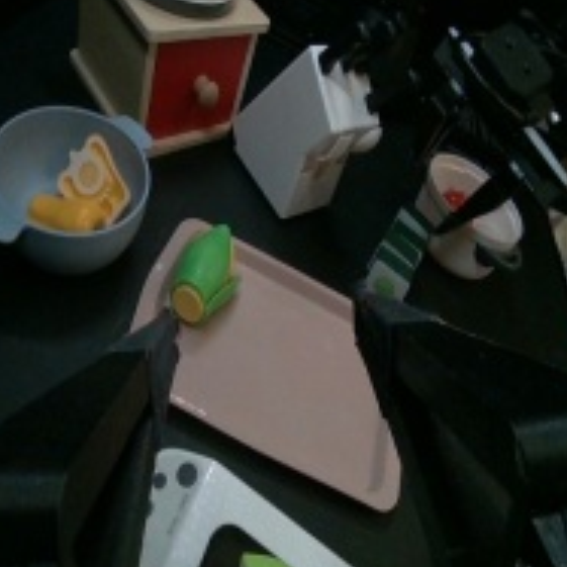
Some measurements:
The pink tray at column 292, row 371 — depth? 16.9 inches
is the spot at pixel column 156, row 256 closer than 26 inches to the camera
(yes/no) yes
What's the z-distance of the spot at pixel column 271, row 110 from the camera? 20.4 inches
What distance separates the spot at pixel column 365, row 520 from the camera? 15.0 inches
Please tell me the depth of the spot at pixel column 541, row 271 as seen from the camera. 26.4 inches
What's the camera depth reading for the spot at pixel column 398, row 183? 26.2 inches
